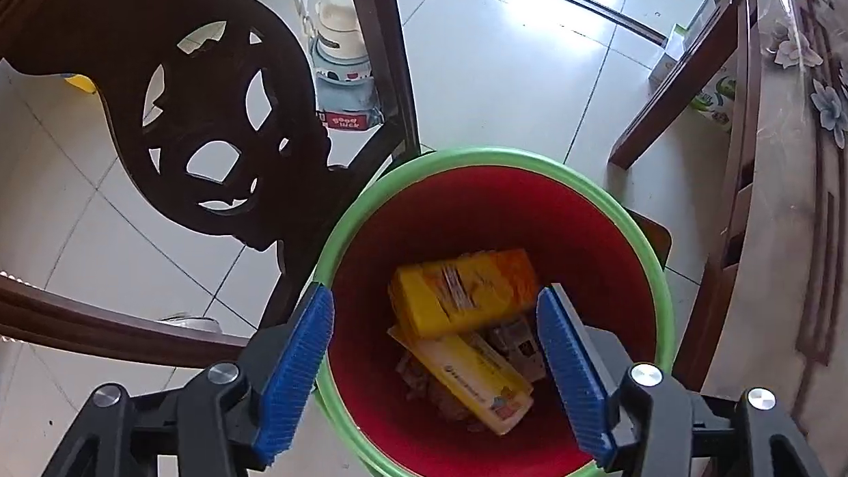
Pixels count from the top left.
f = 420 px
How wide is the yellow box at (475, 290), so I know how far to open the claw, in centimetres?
6.2
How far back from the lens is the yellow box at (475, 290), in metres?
0.348
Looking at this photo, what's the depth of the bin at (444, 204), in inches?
12.8
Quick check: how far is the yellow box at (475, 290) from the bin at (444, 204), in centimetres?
8.2
